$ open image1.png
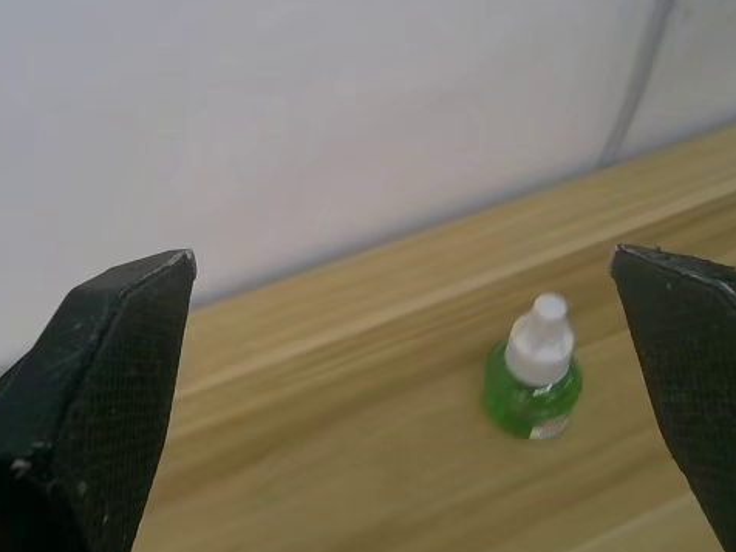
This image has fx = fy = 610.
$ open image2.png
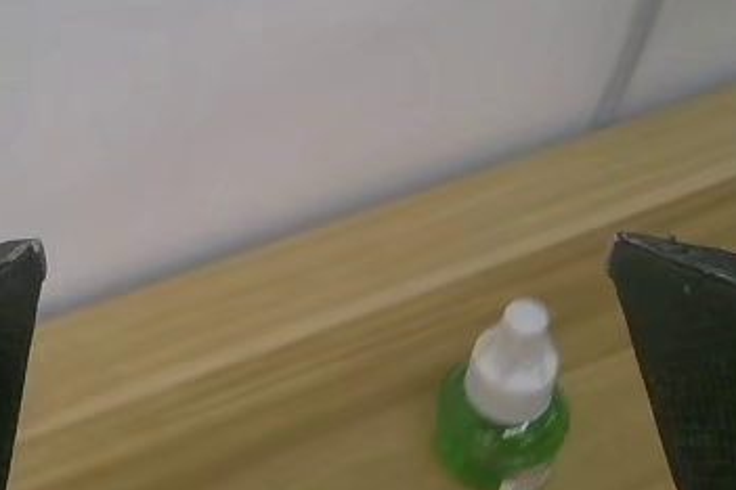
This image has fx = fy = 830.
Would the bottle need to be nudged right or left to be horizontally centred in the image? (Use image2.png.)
left
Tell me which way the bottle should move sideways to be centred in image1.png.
left
